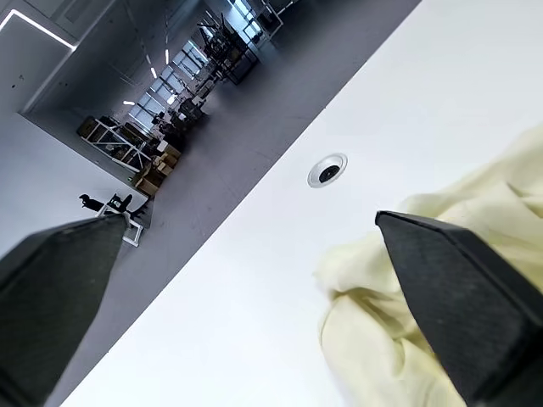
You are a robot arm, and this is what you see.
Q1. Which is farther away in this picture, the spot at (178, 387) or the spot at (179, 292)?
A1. The spot at (179, 292).

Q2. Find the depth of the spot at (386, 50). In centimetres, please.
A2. 49.6 centimeters.

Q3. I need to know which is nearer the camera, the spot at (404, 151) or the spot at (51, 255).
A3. The spot at (51, 255).

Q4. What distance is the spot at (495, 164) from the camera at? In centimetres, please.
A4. 20.5 centimeters.

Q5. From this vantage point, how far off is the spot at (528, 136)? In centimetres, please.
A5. 20.0 centimeters.

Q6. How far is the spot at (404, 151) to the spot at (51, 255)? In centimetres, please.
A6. 32.1 centimeters.

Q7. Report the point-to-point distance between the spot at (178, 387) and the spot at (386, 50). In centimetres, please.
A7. 65.7 centimeters.

